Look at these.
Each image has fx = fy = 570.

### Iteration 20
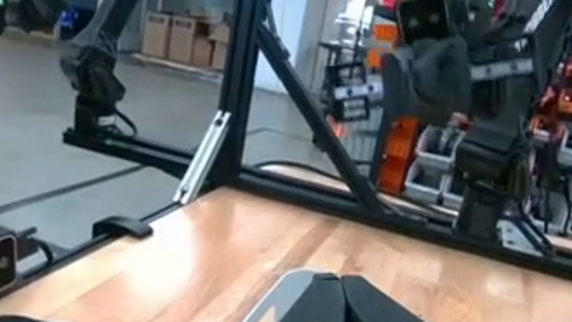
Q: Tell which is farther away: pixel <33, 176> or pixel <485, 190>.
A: pixel <33, 176>
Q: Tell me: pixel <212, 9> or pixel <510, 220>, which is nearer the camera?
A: pixel <510, 220>
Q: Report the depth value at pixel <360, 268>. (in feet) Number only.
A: 2.0

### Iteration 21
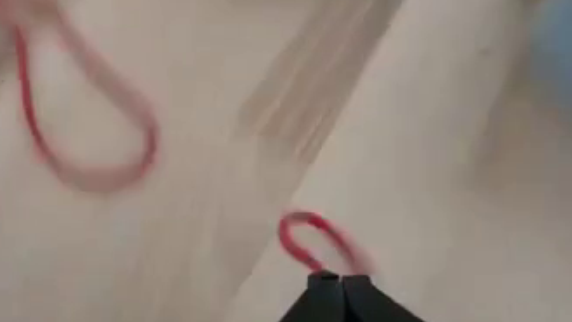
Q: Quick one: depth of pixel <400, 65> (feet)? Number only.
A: 0.6
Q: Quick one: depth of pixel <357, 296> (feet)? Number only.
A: 0.3
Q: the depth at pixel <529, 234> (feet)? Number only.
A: 0.6
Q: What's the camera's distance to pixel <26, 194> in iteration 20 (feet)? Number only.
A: 9.3

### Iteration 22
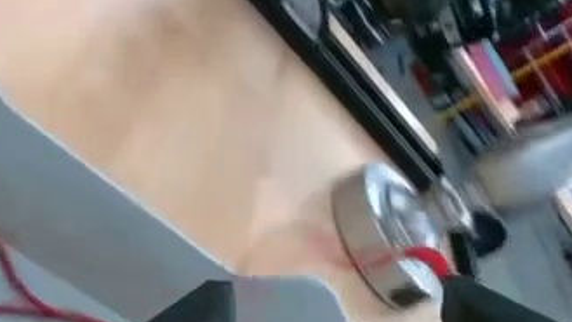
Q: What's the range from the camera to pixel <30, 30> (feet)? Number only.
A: 0.9
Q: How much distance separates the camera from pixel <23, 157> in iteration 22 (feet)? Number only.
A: 0.6
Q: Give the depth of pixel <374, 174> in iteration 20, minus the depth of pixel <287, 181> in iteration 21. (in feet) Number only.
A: 8.3
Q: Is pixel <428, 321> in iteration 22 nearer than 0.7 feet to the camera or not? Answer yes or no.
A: no
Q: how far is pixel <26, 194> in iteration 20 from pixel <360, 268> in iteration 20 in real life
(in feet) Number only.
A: 8.6
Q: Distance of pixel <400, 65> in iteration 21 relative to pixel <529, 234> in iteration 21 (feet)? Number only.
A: 0.2
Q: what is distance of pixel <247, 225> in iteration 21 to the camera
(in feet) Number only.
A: 0.5
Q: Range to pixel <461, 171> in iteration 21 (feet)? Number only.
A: 0.6
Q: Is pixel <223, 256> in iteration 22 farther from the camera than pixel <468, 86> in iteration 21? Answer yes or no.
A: yes
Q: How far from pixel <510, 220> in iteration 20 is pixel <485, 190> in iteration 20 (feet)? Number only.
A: 0.2
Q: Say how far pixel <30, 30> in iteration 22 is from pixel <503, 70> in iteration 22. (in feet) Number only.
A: 7.6
